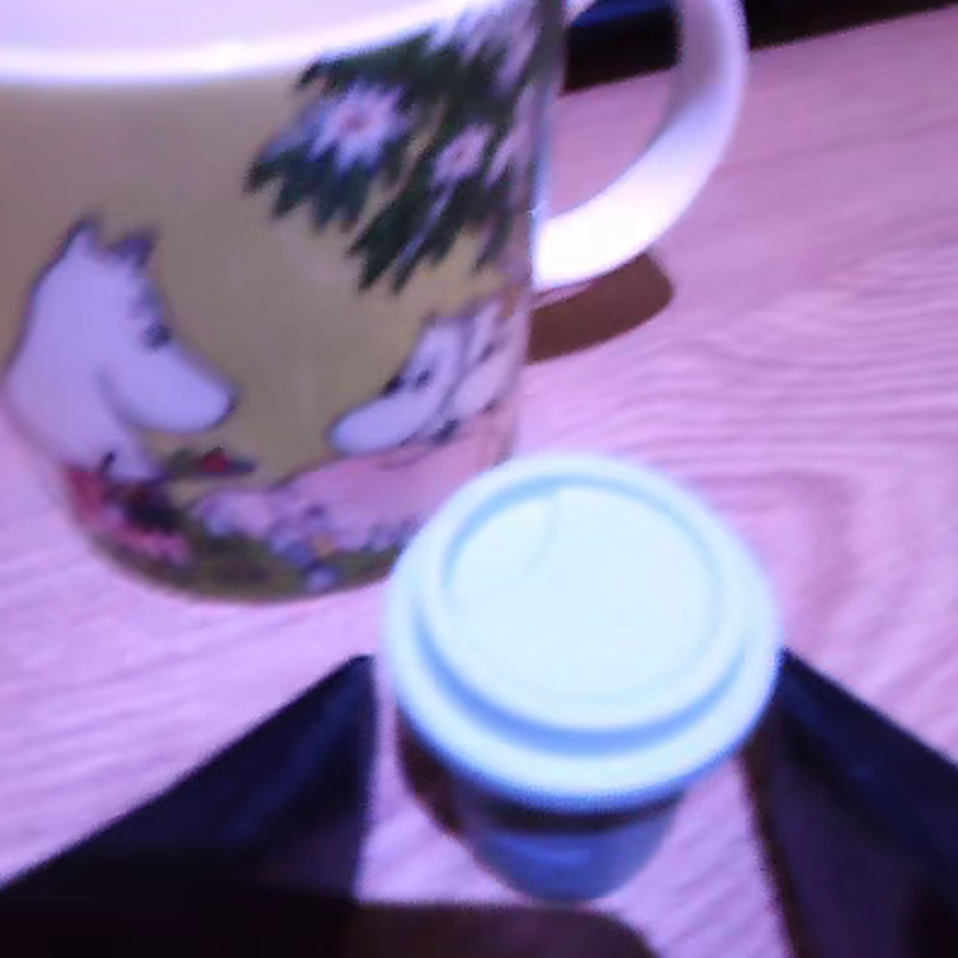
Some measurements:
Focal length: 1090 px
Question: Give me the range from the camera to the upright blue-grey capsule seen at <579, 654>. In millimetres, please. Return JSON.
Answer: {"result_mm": 96}

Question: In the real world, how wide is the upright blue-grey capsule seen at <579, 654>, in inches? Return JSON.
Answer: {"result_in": 1.3}

